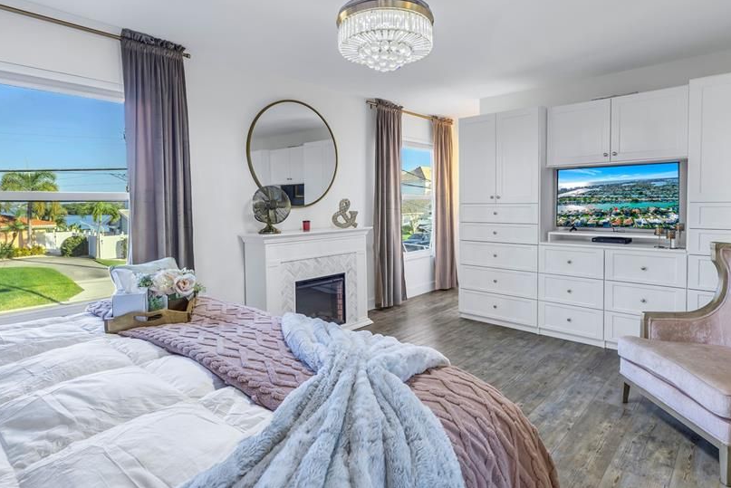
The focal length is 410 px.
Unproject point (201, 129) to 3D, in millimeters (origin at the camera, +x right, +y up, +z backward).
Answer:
(-1326, 947, -3325)

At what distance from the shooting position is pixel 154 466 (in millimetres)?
924

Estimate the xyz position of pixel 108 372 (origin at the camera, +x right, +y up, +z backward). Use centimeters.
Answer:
(-81, -40, -136)

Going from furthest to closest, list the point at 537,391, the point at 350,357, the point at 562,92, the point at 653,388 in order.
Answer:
the point at 562,92
the point at 537,391
the point at 653,388
the point at 350,357

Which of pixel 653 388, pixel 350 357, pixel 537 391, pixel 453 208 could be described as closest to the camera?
pixel 350 357

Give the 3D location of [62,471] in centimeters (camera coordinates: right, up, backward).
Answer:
(-63, -47, -91)

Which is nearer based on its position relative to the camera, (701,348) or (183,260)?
(701,348)

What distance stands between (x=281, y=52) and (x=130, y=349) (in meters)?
2.51

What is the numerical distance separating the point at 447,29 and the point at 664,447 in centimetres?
280

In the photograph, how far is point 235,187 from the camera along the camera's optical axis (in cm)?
359

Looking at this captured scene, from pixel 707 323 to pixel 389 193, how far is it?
127 inches

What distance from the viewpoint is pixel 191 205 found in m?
3.20

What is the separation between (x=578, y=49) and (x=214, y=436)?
3.54 metres

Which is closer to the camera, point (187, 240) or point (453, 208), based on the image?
point (187, 240)

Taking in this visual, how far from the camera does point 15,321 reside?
2696 millimetres

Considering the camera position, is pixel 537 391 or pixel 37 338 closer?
pixel 37 338

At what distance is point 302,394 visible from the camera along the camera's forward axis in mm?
1073

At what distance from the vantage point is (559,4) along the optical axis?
2357mm

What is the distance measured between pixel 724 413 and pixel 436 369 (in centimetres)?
148

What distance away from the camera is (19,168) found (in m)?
2.64

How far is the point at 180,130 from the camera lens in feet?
10.1

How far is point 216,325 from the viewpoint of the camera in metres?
1.88

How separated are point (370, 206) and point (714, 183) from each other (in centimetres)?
320
